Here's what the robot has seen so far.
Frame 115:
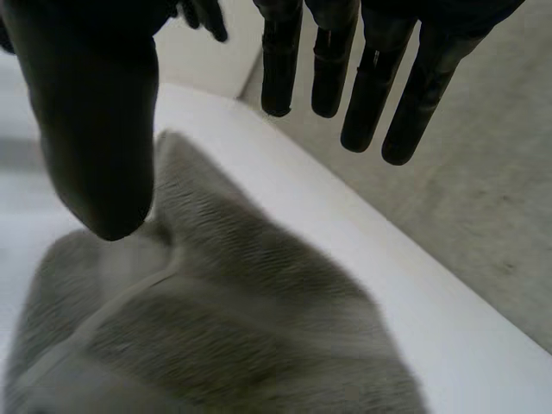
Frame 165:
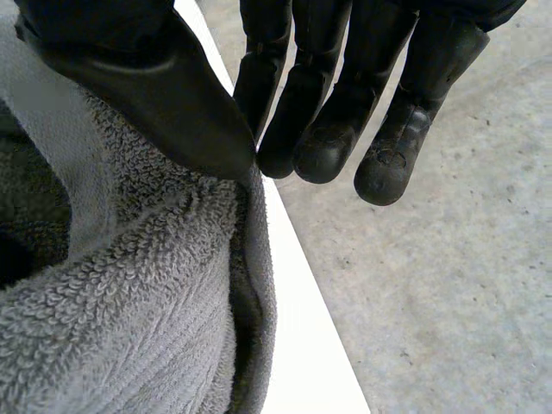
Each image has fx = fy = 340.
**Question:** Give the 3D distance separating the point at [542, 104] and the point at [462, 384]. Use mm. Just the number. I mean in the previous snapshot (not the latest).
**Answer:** 474

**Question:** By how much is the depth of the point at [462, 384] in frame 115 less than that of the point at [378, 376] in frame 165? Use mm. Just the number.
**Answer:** 283

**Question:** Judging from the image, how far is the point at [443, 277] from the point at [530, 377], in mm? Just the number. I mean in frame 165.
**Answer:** 205

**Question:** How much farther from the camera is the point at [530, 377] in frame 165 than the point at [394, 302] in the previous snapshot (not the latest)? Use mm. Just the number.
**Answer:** 112

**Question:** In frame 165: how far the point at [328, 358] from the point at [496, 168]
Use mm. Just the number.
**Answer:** 454

